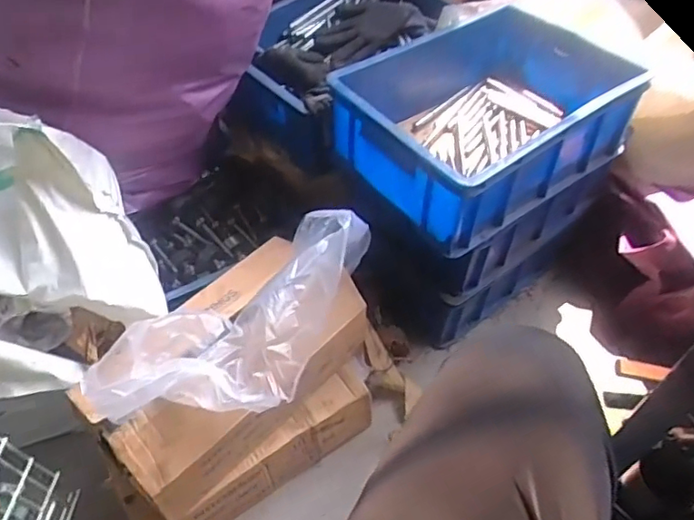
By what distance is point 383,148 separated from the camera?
809 millimetres

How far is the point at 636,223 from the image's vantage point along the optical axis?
3.348 feet

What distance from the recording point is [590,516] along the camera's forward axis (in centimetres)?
45.1

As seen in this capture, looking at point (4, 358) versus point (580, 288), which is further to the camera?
point (580, 288)

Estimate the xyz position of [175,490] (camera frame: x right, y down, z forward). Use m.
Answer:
(-0.204, 0.275, 0.695)

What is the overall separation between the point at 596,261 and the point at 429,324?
343mm

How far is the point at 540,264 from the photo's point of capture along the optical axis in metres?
1.143

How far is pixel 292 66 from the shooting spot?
98.2 cm

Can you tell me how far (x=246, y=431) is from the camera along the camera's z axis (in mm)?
753

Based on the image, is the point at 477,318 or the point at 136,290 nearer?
the point at 136,290

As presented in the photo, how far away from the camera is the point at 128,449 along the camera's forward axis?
0.645m

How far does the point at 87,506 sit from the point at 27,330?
0.268 m

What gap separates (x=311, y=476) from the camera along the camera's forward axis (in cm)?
92.5

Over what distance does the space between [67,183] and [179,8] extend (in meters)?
0.264

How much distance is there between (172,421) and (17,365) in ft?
0.744

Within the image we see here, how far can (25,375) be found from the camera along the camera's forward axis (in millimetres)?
741

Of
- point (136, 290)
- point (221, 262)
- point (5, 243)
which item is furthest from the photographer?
point (221, 262)

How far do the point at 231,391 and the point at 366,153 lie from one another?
1.316ft

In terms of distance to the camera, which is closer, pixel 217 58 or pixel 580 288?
pixel 217 58

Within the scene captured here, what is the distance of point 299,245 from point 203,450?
0.274m

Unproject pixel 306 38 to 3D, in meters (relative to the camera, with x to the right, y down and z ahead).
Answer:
(-0.075, -0.409, 1.088)

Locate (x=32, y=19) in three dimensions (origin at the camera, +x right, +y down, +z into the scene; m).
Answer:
(-0.396, -0.303, 0.729)

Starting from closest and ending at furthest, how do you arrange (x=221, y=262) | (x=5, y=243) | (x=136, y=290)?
(x=5, y=243) < (x=136, y=290) < (x=221, y=262)
